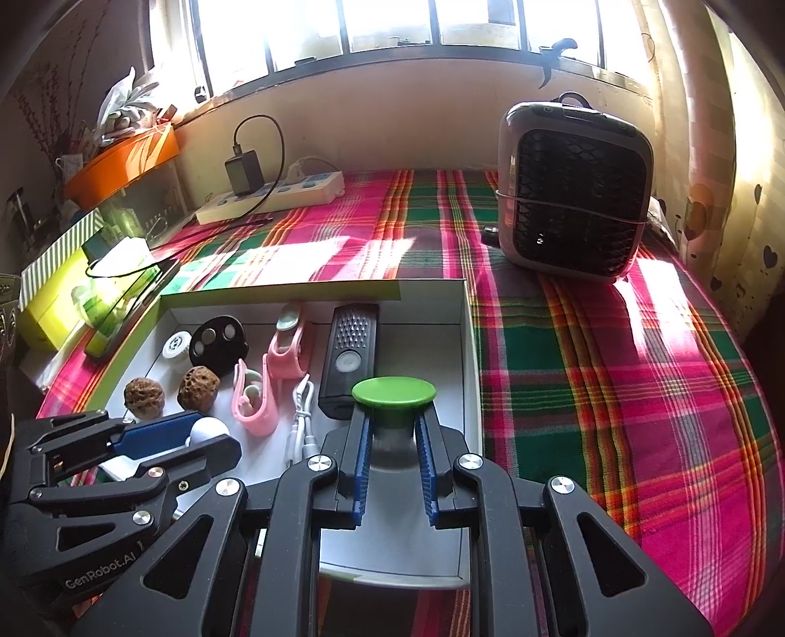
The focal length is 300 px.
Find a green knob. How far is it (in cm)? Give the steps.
Pixel: (388, 392)
Edge pixels: (352, 392), (435, 392)
Size in the image = 435 - 352 = 83 px
Physical size ≈ 3.1 cm
Depth = focal length × physical size / size in the image = 300 × 3.1 / 83 = 11.2 cm
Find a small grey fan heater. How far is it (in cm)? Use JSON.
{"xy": [573, 191], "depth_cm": 15.8}
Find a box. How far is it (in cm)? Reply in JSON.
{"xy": [426, 337], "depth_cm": 18.1}
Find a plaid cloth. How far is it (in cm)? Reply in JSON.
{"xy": [625, 388], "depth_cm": 13.8}
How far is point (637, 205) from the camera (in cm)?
14.0
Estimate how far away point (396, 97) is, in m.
0.367
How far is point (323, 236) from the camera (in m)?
0.298
